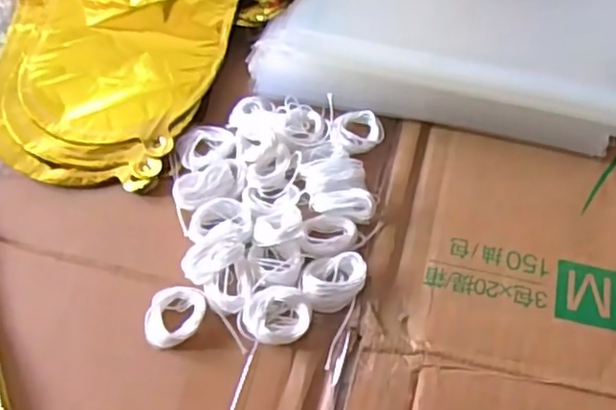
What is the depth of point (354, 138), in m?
0.372
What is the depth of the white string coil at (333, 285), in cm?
32.6
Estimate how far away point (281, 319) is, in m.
0.308
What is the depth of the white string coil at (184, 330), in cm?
31.3
